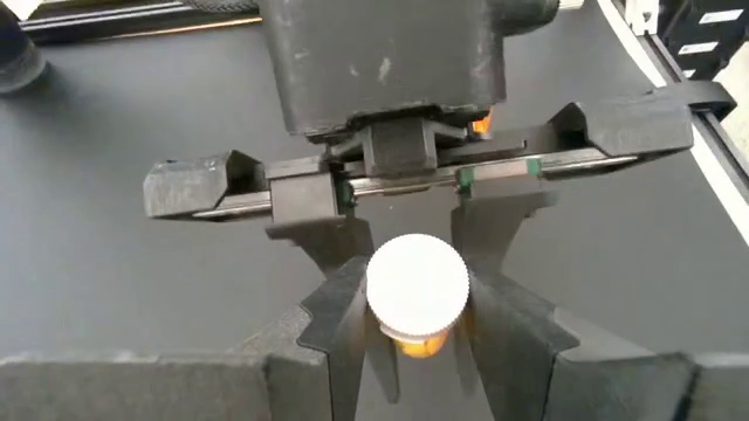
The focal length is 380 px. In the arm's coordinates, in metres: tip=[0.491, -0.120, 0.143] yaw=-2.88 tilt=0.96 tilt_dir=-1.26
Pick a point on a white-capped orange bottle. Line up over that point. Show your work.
White-capped orange bottle: pixel (418, 287)
Where the gripper would land: (412, 280)
Gap right in the picture ≈ 0.001 m
Gap up in the picture ≈ -0.009 m
Picture right, in the arm's axes = (cos(yaw), sin(yaw)) = (cos(-2.88), sin(-2.88)) = (-0.966, -0.259)
Picture up, in the arm's axes = (-sin(yaw), cos(yaw)) = (0.259, -0.966)
Move = gap right × picture right + gap up × picture up = 0.001 × (-0.966, -0.259) + (-0.009) × (0.259, -0.966) = (-0.003, 0.008) m
Goal = tip + move = (0.491, -0.120) + (-0.003, 0.008) = (0.488, -0.112) m
Distance to move = √((-0.003)² + 0.008²) = 0.009 m
Lined up already (within 0.02 m)? 0.009 < 0.02, so yes
